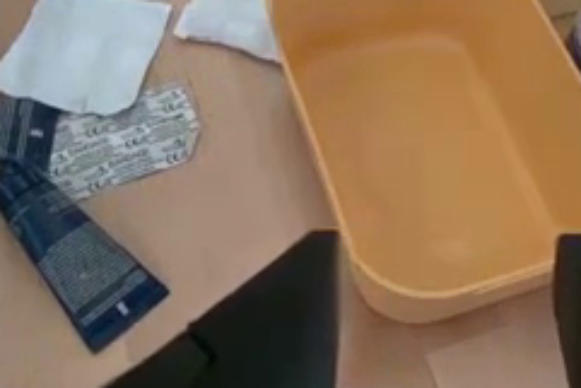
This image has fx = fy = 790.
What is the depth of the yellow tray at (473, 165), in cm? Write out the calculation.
True span ≈ 15.2 cm
Edge pixels: (317, 157), (575, 71)
Span in pixels = √((575 − 317)² + (157 − 71)²) = 272 px
Depth = focal length × true span ÷ span in pixels = 790 × 15.2 ÷ 272 = 44.1 cm
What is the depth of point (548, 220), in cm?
44.4
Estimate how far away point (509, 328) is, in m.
0.414
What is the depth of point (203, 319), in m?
0.078
